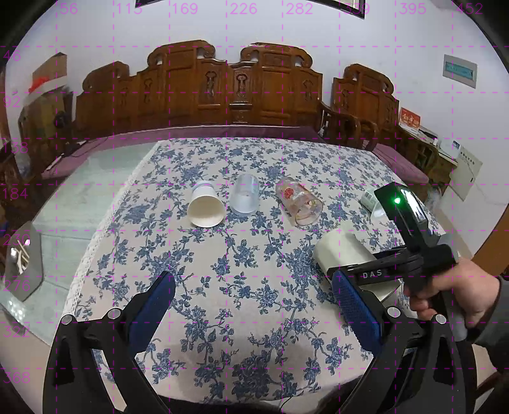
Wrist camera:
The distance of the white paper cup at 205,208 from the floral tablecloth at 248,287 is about sixteen centimetres.
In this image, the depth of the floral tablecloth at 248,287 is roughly twenty-eight centimetres.
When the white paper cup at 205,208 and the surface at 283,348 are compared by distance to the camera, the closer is the surface at 283,348.
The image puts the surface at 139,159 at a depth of fifty-eight centimetres.
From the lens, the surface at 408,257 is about fifteen centimetres away.
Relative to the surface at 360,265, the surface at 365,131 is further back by seventy-one centimetres.
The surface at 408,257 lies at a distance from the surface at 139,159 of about seventy-five centimetres.
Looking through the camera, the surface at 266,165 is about fifty-eight centimetres away.
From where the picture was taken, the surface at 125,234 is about thirty-four centimetres away.
